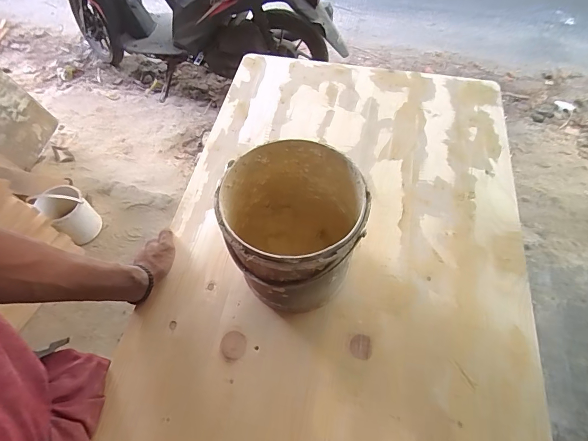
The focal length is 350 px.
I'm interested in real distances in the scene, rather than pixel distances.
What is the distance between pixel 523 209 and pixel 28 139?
2.378 metres

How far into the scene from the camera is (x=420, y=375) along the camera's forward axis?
1.587 ft

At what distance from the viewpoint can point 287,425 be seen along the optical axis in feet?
1.514

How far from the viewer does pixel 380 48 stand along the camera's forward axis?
254.1 cm

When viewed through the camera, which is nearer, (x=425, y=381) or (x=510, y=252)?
(x=425, y=381)

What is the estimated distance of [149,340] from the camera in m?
0.521

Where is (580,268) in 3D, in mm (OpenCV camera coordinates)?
(1178, 199, 1437)

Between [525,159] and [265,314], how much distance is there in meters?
1.984

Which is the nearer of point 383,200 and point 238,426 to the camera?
point 238,426

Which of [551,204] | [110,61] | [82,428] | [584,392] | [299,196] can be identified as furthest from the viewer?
[110,61]

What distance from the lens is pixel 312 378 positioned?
19.32 inches

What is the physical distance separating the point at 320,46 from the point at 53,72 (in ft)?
5.917

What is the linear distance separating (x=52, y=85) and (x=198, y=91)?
0.904 metres

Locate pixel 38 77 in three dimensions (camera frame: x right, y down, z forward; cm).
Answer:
(-167.2, -93.4, 228.9)

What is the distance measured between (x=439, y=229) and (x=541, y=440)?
1.032 feet

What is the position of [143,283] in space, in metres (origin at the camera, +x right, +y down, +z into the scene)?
(-0.220, 0.093, 0.511)

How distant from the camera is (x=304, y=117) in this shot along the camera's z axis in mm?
757

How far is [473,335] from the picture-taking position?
509 millimetres

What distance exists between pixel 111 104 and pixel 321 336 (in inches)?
83.54

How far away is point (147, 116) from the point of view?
81.01 inches

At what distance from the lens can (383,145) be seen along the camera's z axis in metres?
0.701

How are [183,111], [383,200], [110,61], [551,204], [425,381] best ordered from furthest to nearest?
[110,61], [183,111], [551,204], [383,200], [425,381]
